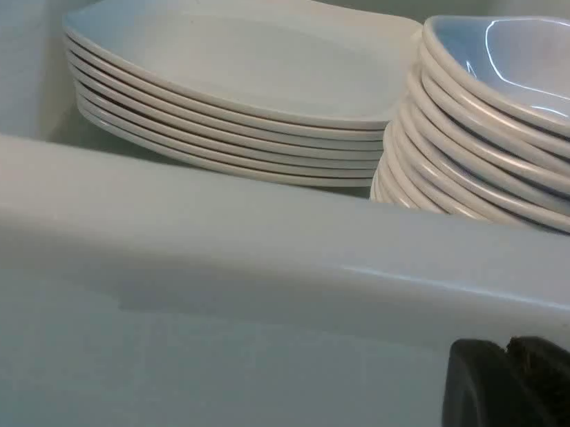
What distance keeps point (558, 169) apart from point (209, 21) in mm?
335

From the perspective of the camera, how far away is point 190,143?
0.379 meters

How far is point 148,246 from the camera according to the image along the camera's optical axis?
128 mm

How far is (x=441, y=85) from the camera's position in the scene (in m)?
0.237

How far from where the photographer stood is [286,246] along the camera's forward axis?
5.16 inches

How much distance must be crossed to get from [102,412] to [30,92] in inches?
9.63

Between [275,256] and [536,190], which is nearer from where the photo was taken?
[275,256]

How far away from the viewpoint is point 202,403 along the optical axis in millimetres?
184

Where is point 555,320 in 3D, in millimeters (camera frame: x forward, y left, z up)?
(133, -56, -22)

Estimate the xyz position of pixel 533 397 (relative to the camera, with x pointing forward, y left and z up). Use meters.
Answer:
(0.097, -0.038, -0.028)

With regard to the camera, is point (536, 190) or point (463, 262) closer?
point (463, 262)

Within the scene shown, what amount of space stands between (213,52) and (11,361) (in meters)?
0.304

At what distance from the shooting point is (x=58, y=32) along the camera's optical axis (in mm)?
411

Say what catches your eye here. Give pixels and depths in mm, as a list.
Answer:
- white tub (228, 247): 129 mm

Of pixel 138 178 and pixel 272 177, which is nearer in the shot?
pixel 138 178

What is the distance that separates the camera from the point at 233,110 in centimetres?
36.4

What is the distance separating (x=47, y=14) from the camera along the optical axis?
15.49 inches

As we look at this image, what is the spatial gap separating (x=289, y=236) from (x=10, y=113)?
276mm
